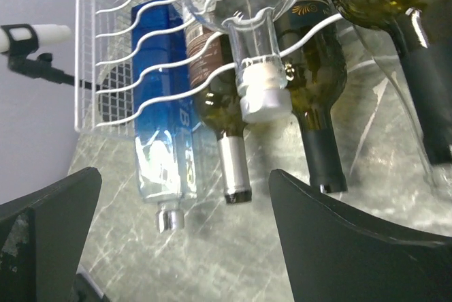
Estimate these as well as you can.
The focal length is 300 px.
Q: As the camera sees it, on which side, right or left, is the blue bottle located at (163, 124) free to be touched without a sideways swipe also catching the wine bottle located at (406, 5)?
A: left
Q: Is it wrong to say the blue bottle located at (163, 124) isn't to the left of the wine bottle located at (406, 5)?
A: yes
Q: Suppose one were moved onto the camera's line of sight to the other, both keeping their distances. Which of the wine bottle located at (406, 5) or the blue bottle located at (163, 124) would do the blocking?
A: the wine bottle
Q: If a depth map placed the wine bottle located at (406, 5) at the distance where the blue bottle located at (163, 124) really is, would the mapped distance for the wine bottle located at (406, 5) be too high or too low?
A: too high
